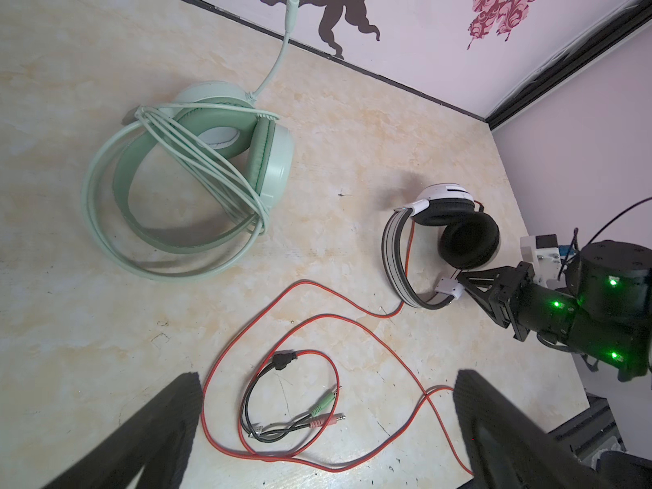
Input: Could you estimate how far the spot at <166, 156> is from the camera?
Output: 13.2 in
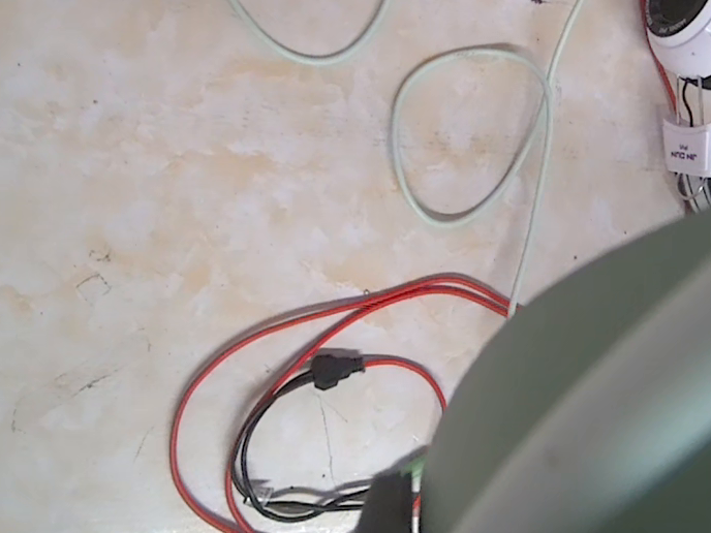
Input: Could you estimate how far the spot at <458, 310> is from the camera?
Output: 16.8 in
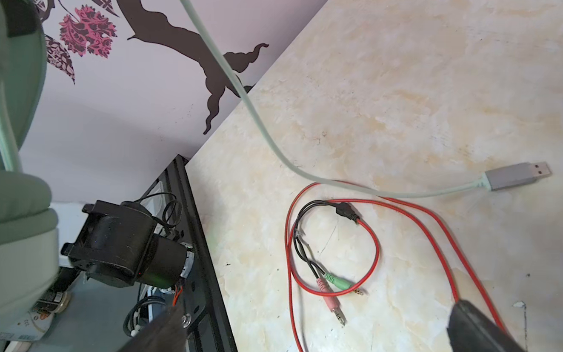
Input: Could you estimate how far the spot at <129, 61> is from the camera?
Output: 23.6 in
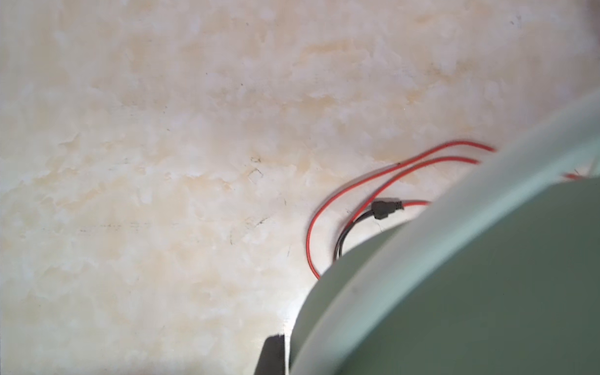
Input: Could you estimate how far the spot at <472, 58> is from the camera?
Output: 12.6 in
